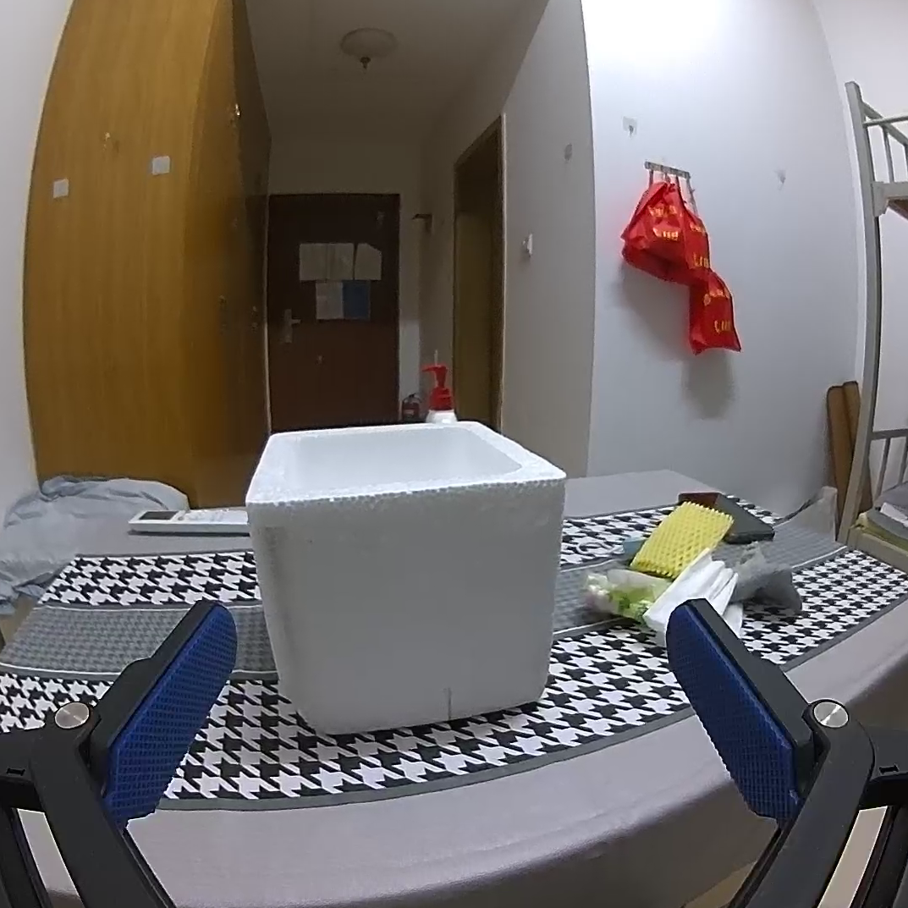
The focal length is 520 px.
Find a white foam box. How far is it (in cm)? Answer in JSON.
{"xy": [405, 547], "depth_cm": 26.9}
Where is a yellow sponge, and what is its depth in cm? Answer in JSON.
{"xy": [692, 528], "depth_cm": 48.3}
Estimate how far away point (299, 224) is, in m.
3.646
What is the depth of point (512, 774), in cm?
26.0
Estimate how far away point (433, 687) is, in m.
0.294
